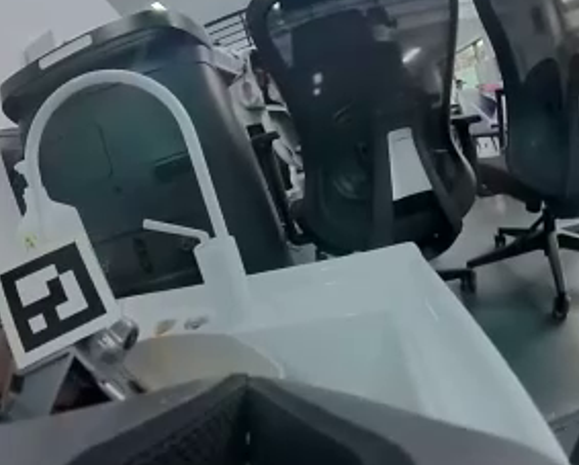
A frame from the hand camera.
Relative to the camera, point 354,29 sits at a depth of 24.2 inches.
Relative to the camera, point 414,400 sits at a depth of 8.7 inches.
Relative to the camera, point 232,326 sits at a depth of 15.5 inches.
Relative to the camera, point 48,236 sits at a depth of 11.7 inches.
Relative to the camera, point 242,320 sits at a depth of 15.5 inches.
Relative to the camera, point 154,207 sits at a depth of 24.0 inches.
